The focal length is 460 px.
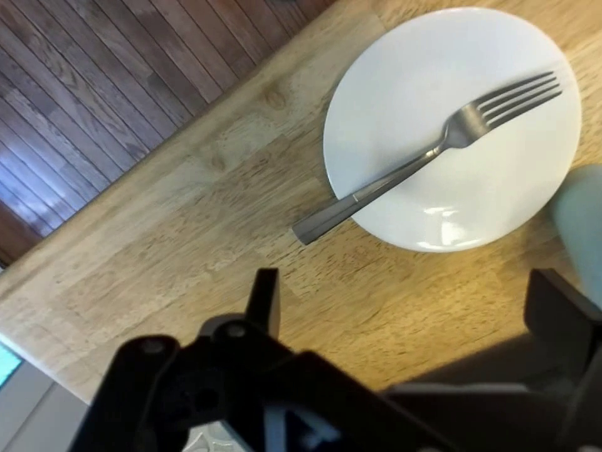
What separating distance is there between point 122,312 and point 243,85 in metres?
0.25

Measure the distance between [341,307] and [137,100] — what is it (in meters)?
1.16

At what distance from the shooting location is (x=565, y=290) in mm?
135

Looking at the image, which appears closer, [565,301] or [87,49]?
[565,301]

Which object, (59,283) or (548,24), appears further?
(59,283)

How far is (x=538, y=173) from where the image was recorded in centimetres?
32.3

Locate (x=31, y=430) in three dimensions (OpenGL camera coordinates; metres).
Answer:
(-0.843, -0.643, -1.475)

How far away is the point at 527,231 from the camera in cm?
35.7

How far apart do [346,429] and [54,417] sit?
5.845 ft

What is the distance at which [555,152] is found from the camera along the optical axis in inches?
12.41

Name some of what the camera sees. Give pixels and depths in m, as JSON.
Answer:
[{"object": "floorboards", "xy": [83, 95], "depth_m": 1.363}, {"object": "plate", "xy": [415, 101], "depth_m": 0.319}]

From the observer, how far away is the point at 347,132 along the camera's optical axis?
33.6 cm

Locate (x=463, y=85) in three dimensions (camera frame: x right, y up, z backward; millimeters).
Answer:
(110, 95, -310)

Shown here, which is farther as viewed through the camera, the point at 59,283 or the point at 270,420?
the point at 59,283

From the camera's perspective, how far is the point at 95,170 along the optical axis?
4.874 feet

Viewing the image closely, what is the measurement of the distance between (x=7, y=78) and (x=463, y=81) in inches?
57.51

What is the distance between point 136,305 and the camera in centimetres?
43.7

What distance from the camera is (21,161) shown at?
149.7 centimetres
